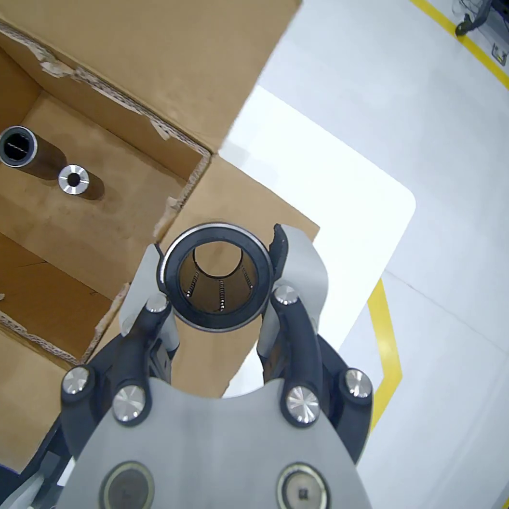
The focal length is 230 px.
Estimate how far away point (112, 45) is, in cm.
17.5
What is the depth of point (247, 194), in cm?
20.8
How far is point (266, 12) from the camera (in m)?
0.145
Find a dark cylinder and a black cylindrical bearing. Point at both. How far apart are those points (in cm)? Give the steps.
Dark cylinder: at (20, 149), depth: about 28.9 cm
Black cylindrical bearing: at (224, 302), depth: about 11.2 cm
Offset across the image: about 30.8 cm
Depth offset = 28.9 - 11.2 = 17.7 cm
Straight-line distance = sqrt(offset across the image^2 + depth offset^2) = sqrt(30.8^2 + 17.7^2) = 35.5 cm
